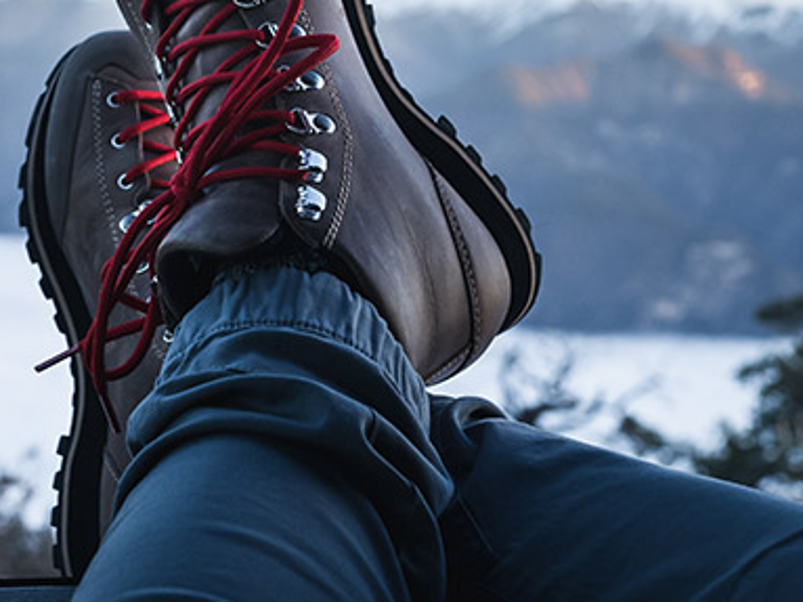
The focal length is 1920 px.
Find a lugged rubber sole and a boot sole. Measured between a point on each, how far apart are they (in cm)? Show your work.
Lugged rubber sole: at (74, 328), depth ≈ 84.3 cm
Boot sole: at (378, 63), depth ≈ 83.5 cm
Difference across the image ≈ 17.6 cm
Depth difference = 84.3 − 83.5 = 0.8 cm
Total distance = √(difference across the image² + depth difference²) = √(17.6² + 0.8²) = 17.6 cm
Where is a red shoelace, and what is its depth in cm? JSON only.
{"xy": [225, 126], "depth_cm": 75.7}
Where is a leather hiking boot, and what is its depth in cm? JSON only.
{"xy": [286, 84], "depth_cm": 77.9}
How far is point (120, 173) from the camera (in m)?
0.870
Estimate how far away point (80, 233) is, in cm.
86.5
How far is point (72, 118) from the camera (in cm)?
88.3
